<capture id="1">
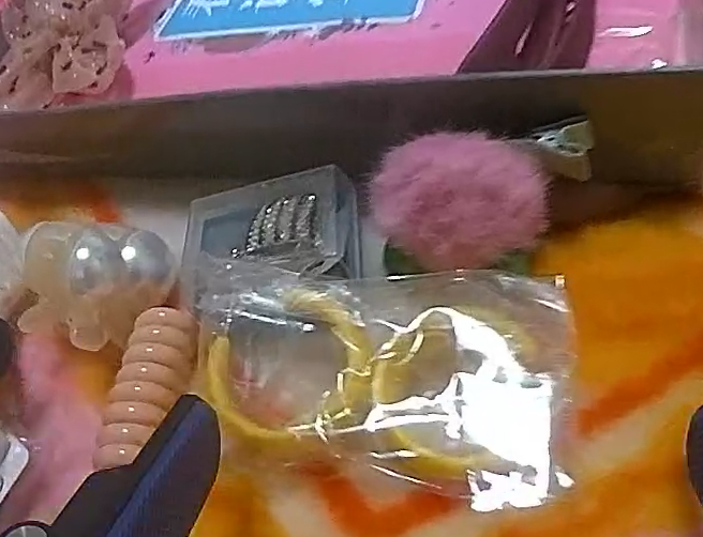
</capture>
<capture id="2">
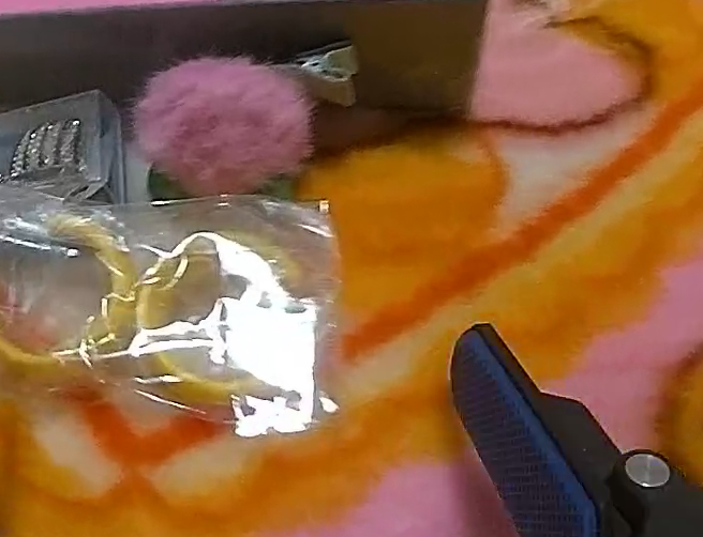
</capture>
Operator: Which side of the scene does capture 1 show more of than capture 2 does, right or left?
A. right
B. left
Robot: B
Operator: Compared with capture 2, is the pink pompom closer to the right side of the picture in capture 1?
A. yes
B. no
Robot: A
